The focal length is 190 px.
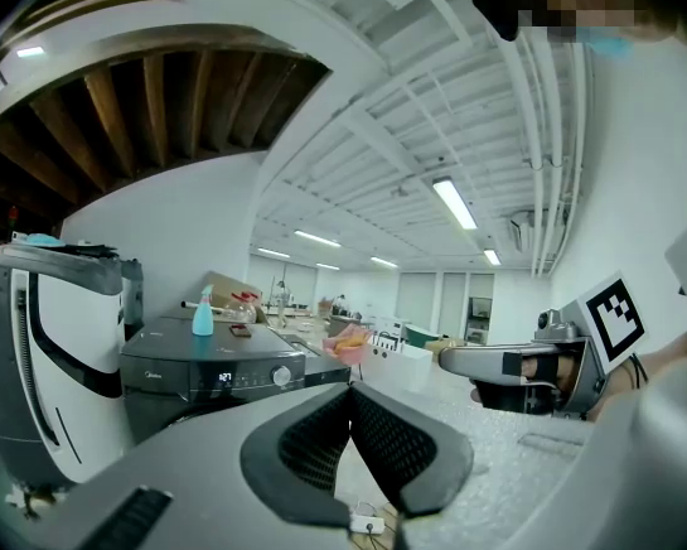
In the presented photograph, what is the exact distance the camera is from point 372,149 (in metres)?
1.838

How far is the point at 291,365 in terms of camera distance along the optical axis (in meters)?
0.624

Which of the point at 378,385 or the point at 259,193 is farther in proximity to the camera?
the point at 378,385

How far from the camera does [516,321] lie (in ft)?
12.582

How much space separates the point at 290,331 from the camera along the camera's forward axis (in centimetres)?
549.5

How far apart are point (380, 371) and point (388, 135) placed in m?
3.449

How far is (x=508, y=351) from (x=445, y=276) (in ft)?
20.394

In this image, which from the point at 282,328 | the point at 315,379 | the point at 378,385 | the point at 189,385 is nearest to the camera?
the point at 189,385

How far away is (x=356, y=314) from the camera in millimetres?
6257

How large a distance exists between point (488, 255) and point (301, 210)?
4.043 m

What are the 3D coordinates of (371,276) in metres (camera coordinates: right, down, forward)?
(0.938, 0.061, 6.320)

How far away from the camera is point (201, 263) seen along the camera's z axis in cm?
161.0

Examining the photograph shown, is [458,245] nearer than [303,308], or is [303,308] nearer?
[458,245]

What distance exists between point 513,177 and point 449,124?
1.099m

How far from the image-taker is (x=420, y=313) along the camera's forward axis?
18.370 feet

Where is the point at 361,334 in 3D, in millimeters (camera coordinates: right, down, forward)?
(308, 1057, 3205)

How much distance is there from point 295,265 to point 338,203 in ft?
12.278

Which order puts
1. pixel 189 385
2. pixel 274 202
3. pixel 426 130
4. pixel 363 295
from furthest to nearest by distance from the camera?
pixel 363 295 → pixel 274 202 → pixel 426 130 → pixel 189 385

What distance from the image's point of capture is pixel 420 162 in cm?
188.4

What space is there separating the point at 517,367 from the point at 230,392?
2.207 ft

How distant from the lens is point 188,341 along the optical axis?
54.0 cm

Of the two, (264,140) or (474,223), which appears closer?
(264,140)

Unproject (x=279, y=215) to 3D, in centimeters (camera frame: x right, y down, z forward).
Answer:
(-147.2, -137.9, 412.5)
